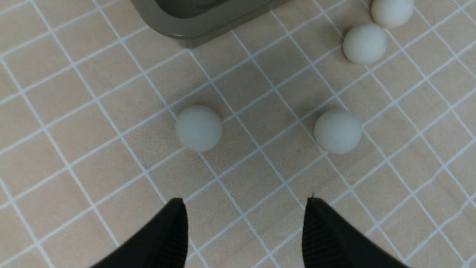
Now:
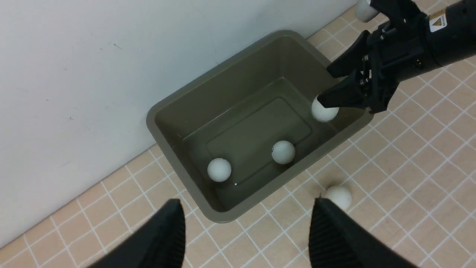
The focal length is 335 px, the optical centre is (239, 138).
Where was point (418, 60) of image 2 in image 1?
moved
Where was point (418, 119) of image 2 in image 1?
out of view
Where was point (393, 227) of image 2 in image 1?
[432, 98]
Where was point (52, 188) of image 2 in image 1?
out of view
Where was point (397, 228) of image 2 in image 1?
[437, 99]
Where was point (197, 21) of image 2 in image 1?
out of view
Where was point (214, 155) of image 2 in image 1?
out of view
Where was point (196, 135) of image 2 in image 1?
out of view
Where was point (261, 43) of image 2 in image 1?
out of view
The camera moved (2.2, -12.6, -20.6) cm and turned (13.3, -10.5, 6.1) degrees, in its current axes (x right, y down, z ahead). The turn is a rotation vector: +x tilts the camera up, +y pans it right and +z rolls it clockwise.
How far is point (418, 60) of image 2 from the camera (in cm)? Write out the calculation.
Same point in image 1: it moved, so can't triangulate
Depth by eye ~ 35.5 cm
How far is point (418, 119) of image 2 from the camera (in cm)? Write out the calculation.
Same point in image 1: out of view, so can't triangulate
Depth by eye ~ 59.4 cm
